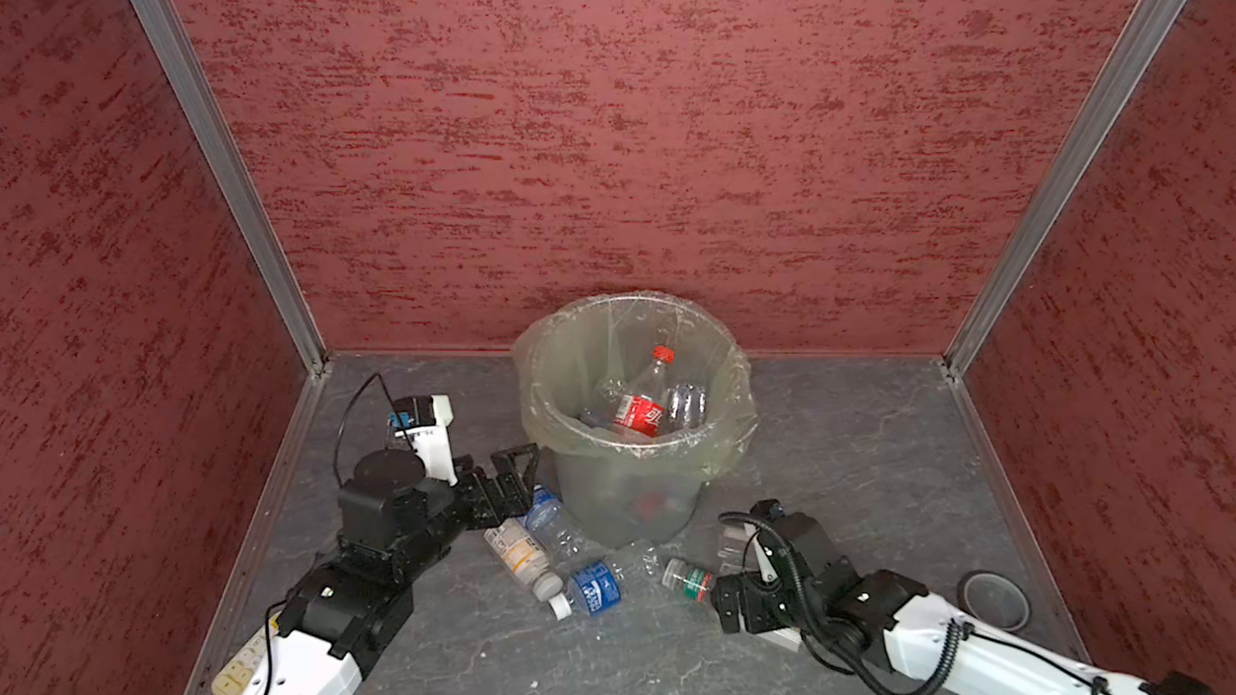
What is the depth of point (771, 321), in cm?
120.3
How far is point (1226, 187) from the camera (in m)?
0.731
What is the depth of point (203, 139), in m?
0.927
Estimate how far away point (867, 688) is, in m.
0.575
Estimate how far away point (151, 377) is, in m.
0.834
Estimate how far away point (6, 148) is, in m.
0.629
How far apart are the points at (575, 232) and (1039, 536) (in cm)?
87.4
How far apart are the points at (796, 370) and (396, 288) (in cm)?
72.5
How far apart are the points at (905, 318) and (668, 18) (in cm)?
67.0
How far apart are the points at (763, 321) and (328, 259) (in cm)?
75.0
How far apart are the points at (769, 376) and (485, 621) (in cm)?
64.5
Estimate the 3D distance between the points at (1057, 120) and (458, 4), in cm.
80.9
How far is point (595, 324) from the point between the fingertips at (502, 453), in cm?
25.0
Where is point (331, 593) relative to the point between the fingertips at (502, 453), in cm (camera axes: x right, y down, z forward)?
-10.2, 10.0, -21.8
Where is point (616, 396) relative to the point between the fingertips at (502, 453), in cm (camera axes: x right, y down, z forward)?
13.1, -7.2, 21.9
